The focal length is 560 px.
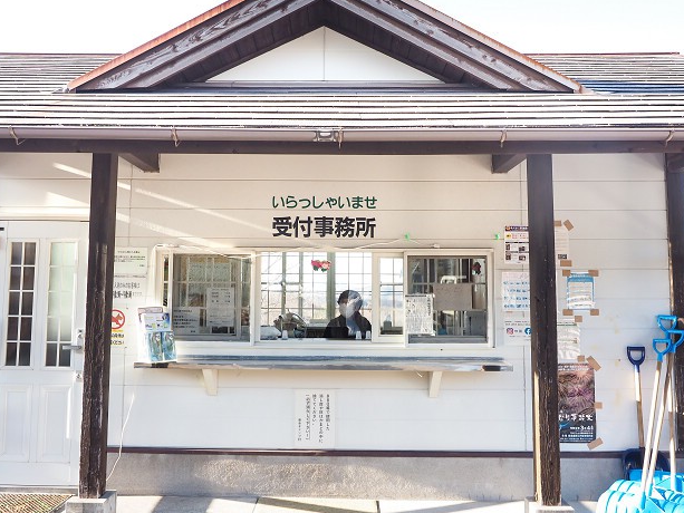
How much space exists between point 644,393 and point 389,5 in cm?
424

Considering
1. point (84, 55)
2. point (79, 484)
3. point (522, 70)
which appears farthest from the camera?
point (84, 55)

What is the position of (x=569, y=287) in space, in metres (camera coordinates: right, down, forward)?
(2.17, 0.29, 5.41)

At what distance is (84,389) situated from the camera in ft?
13.4

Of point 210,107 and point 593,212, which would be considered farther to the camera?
point 593,212

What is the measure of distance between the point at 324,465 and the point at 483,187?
3.03 m

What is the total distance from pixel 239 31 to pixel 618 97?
3.22m

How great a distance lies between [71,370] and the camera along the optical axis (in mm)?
5301

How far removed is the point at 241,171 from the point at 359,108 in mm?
1598

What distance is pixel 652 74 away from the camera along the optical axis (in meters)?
5.80

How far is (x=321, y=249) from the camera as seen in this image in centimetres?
536

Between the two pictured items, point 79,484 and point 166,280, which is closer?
point 79,484

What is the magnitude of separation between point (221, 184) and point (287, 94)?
3.73 feet

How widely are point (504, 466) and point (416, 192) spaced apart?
2.68 metres

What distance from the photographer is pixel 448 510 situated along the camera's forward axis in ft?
16.4

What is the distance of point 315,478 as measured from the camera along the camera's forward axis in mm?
5238

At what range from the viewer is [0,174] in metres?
5.35

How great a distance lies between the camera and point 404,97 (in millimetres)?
4624

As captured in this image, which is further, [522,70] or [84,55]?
[84,55]

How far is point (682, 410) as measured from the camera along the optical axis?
17.6 ft

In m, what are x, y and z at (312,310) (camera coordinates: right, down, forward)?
(-0.28, 0.52, 5.40)

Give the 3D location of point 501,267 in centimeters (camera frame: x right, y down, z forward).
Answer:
(151, 10, 536)

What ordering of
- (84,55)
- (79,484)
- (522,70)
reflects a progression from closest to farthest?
(79,484) → (522,70) → (84,55)
